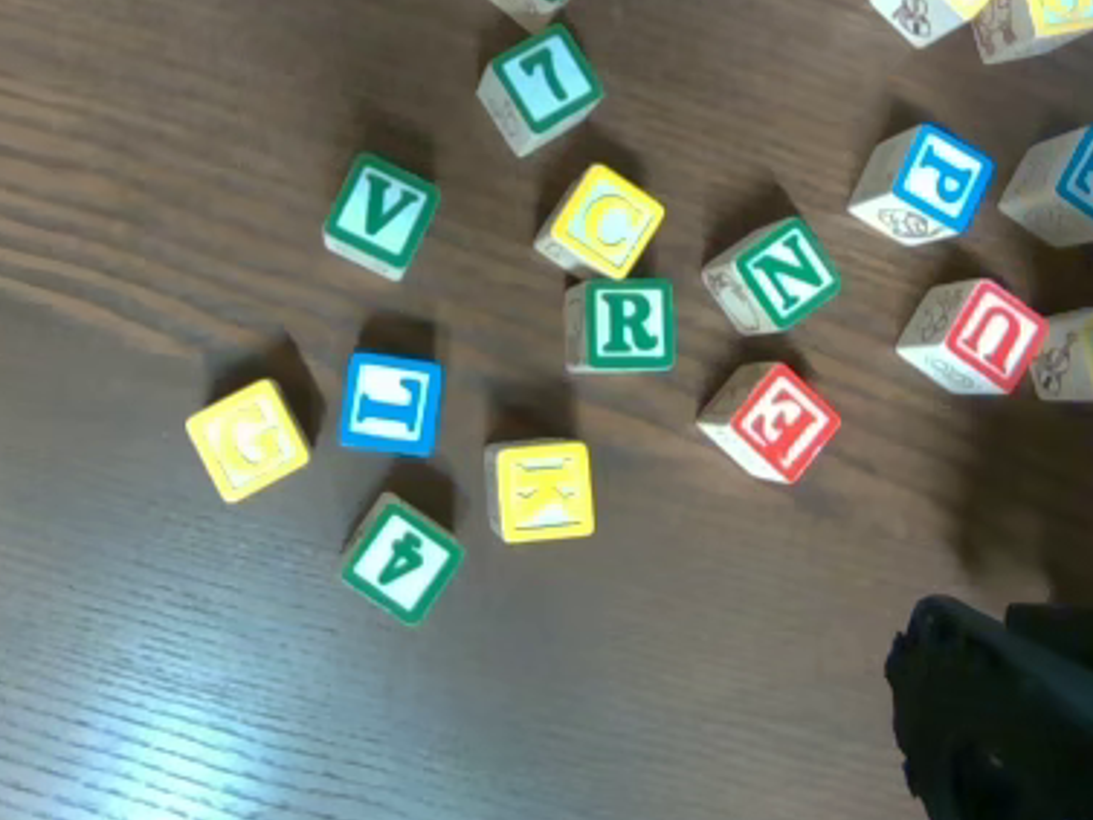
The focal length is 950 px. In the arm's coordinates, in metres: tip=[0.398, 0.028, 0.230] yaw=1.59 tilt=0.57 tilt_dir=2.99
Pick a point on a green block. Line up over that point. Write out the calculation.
Green block: pixel (401, 566)
Where the gripper would land: (352, 487)
Error right in the image ≈ 0.015 m
Error up in the image ≈ -0.023 m
Image right, in the arm's axes = (cos(yaw), sin(yaw)) = (cos(1.59), sin(1.59)) = (-0.019, 1.000)
Image up, in the arm's axes = (-sin(yaw), cos(yaw)) = (-1.000, -0.019)
Move = error right × image right + error up × image up = 0.015 × (-0.019, 1.000) + (-0.023) × (-1.000, -0.019) = (0.023, 0.015) m
Target = tip + move = (0.398, 0.028) + (0.023, 0.015) = (0.421, 0.043) m
Length of the move = √(0.023² + 0.015²) = 0.027 m
Already lined up (within 0.02 m)? 0.027 ≥ 0.02, so no
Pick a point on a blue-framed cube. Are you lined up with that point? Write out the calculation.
Blue-framed cube: pixel (395, 386)
Where the gripper would land: (352, 487)
Error right in the image ≈ 0.013 m
Error up in the image ≈ 0.034 m
Image right, in the arm's axes = (cos(yaw), sin(yaw)) = (cos(1.59), sin(1.59)) = (-0.019, 1.000)
Image up, in the arm's axes = (-sin(yaw), cos(yaw)) = (-1.000, -0.019)
Move = error right × image right + error up × image up = 0.013 × (-0.019, 1.000) + 0.034 × (-1.000, -0.019) = (-0.034, 0.012) m
Target = tip + move = (0.398, 0.028) + (-0.034, 0.012) = (0.364, 0.040) m
Length of the move = √((-0.034)² + 0.012²) = 0.036 m
Lined up (within 0.02 m)? 0.036 ≥ 0.02, so no
